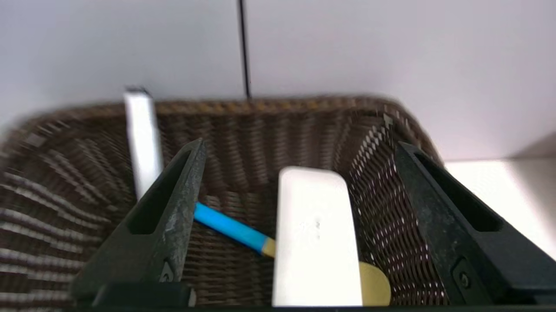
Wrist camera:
[request] How far away does the white box @ <315, 234> sit from the point where this was shot? A rough figure will do.
[reply] 21cm, roughly.
[request] Is it the case that the white marker @ <141, 143> lies farther from the camera than the blue handle @ <228, 227>? (yes/no)
[reply] No
[request] Compute the depth of pixel <339, 190> in camera coordinates. A rough figure will do.
[reply] About 23cm from the camera.
[request] closer to camera: pixel <130, 257> or pixel <206, 86>?
[reply] That's pixel <130, 257>.
[request] Which is closest to the camera between pixel <125, 143> and pixel <196, 44>?
[reply] Pixel <196, 44> is in front.
[request] Length of the straight line joining the white box @ <315, 234> and the white marker @ <141, 143>? A rough figure will do.
[reply] Somewhere around 14cm.
[request] Can you tell how far pixel <432, 237> is from the camera? A rough figure will do.
[reply] Depth: 9cm.
[request] I need to know if pixel <484, 221> is closer than 13cm to the camera. (yes/no)
[reply] Yes
